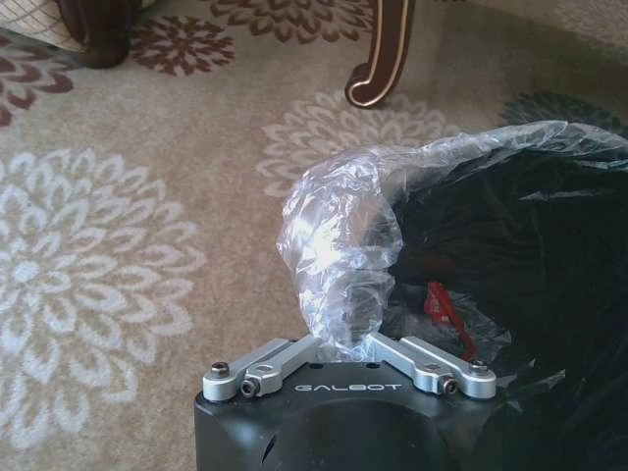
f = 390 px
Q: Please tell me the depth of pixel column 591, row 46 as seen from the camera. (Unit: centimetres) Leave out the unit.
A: 108.6
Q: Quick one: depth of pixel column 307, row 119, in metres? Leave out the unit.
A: 0.746
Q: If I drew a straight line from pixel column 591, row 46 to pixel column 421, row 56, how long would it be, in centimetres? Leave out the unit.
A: 56.0
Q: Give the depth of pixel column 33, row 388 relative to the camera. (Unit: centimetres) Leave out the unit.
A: 43.4
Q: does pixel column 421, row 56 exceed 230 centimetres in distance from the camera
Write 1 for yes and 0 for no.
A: 0
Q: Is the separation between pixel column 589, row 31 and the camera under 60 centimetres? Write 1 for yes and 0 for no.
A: 0
